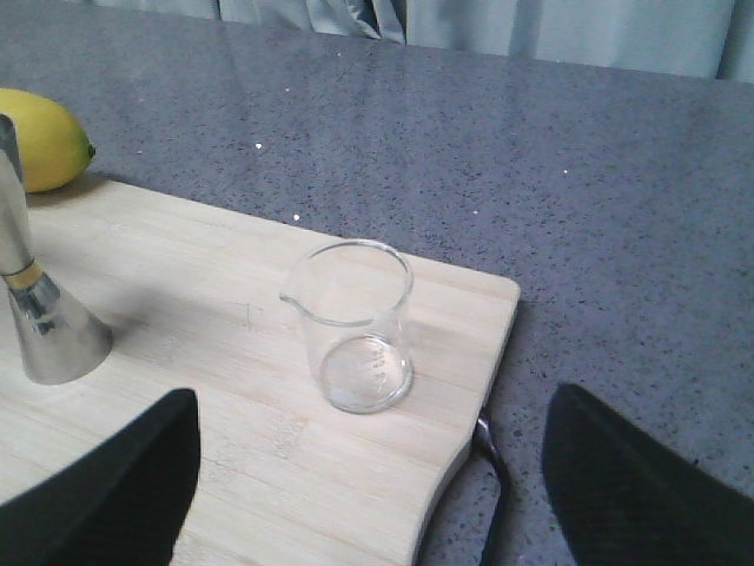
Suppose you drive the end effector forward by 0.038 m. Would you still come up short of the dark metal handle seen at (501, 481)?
yes

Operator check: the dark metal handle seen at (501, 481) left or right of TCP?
right

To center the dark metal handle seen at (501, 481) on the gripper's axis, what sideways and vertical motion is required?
right: 0.049 m / down: 0.092 m

